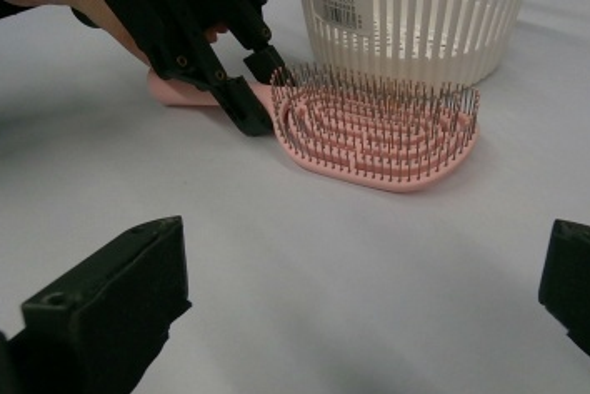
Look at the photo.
Measured from the camera, the hairbrush at 379,132 is 8 in away.
The image puts the basket at a depth of 8 in.
The physical width of the hairbrush at 379,132 comes out to 5 in.
